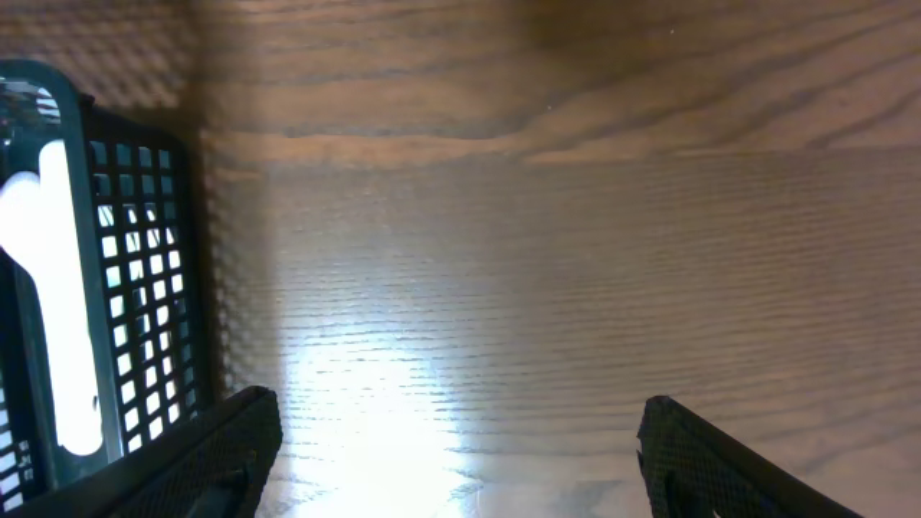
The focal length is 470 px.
[request] What's the z-distance of the black basket at column 125, row 158 from the camera? A rough figure will do.
[reply] The black basket at column 125, row 158 sits about 192 mm away.
[request] how far till the fingertips are even with the white plastic utensil handle at column 36, row 206
A rough figure will do.
[reply] Close to 156 mm.
[request] The gripper must shift which way to line up with the white plastic utensil handle at column 36, row 206, left or right?
[reply] The answer is left.
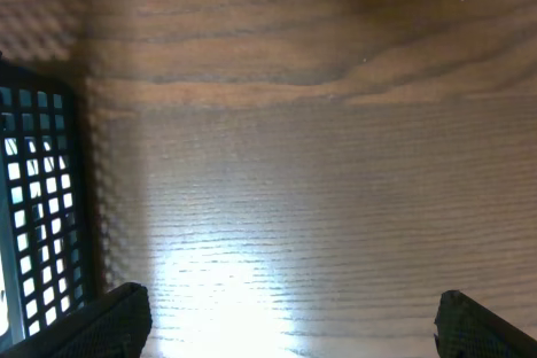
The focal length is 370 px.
[request] What's the z-distance of the black basket at column 26, row 101 from the camera? A rough figure will do.
[reply] The black basket at column 26, row 101 sits about 191 mm away.
[request] The gripper must shift which way to line up with the black basket at column 26, row 101, left or right?
[reply] The answer is left.
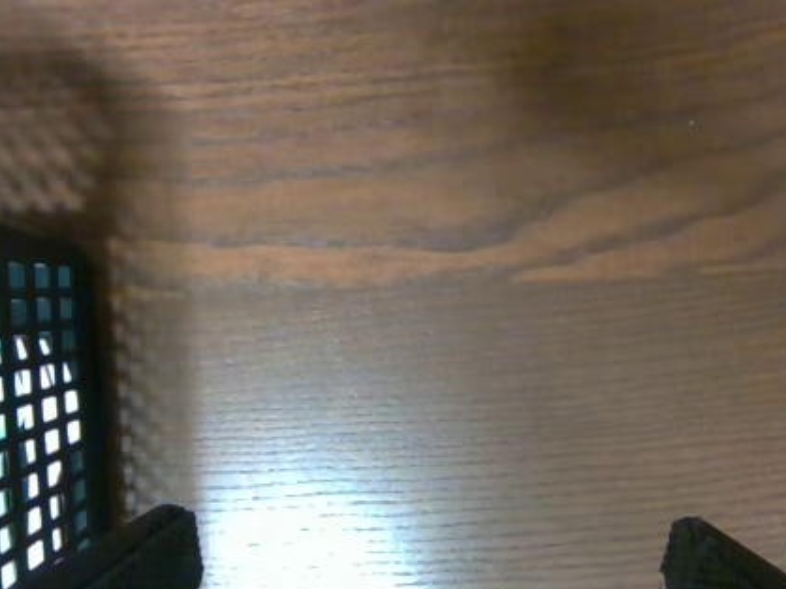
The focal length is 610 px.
[request] What's the z-distance of the black basket at column 32, row 477 from the camera? A rough figure will do.
[reply] The black basket at column 32, row 477 sits about 211 mm away.
[request] The gripper must shift which way to line up with the black basket at column 32, row 477, left or right?
[reply] The answer is left.
